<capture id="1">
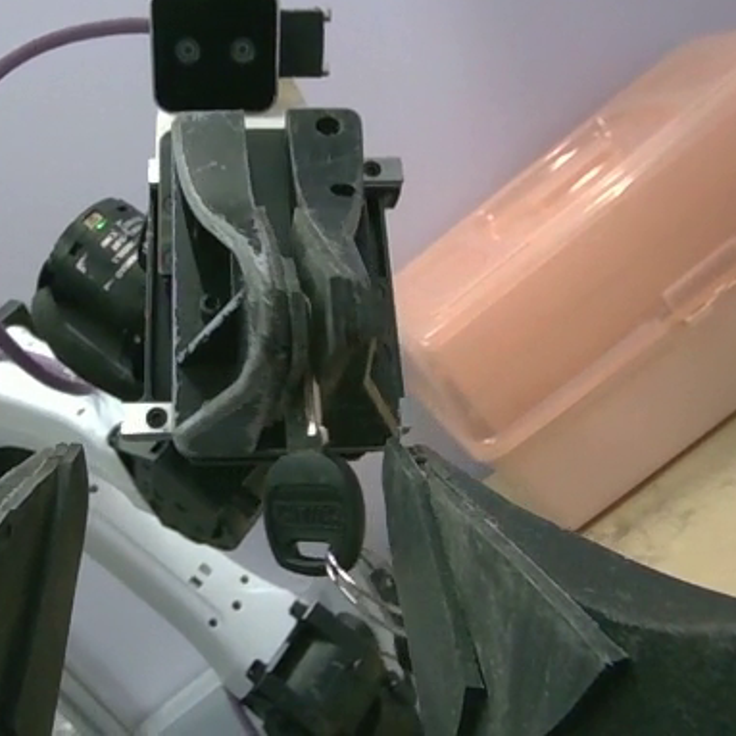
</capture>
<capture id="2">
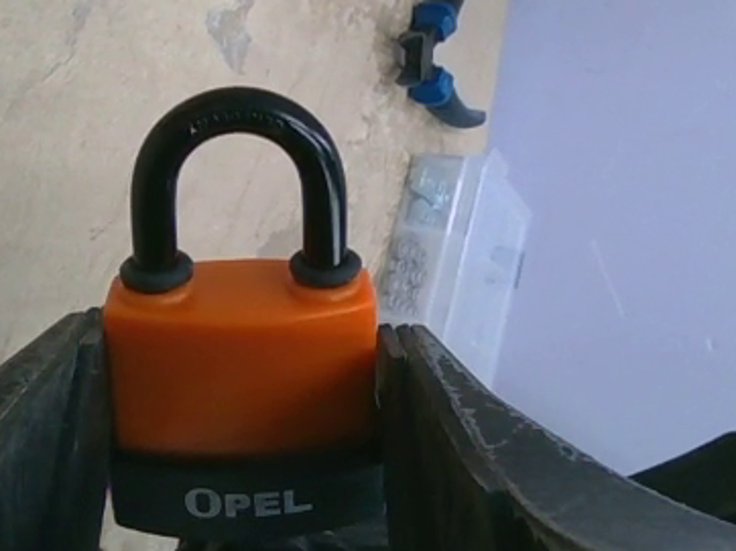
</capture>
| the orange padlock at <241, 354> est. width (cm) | 4.0 |
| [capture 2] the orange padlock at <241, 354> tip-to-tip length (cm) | 6.9 |
